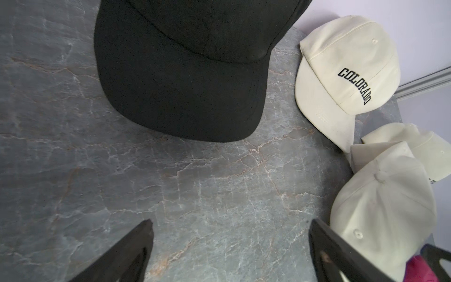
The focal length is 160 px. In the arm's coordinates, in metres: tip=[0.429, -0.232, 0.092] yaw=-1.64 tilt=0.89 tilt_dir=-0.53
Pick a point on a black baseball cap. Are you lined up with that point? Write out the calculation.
Black baseball cap: pixel (182, 55)
Where the gripper would land, going straight down: (192, 214)
Offset right in the image ≈ -0.028 m
Offset up in the image ≈ 0.143 m
Image right, in the arm's axes = (cos(yaw), sin(yaw)) = (cos(-1.64), sin(-1.64)) = (-0.069, -0.998)
Image up, in the arm's axes = (-sin(yaw), cos(yaw)) = (0.998, -0.069)
Move = offset right * image right + offset up * image up = -0.028 * (-0.069, -0.998) + 0.143 * (0.998, -0.069) = (0.145, 0.018) m
New position = tip + move = (0.429, -0.232) + (0.145, 0.018) = (0.574, -0.214) m
Distance to move = sqrt(0.145^2 + 0.018^2) = 0.146 m
Lined up (within 0.02 m)? 0.146 >= 0.02, so no
